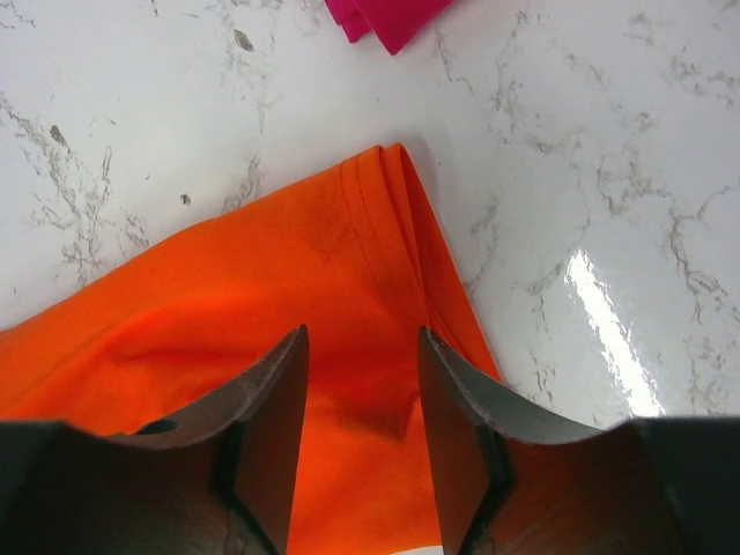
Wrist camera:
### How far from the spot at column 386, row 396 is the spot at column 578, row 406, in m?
0.077 m.

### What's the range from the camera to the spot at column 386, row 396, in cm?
19.2 cm.

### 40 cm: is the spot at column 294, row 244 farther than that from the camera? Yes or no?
No.

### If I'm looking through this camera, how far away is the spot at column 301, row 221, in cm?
17.4 cm.

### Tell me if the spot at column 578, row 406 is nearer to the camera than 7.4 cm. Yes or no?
No.

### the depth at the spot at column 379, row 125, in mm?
191 mm.

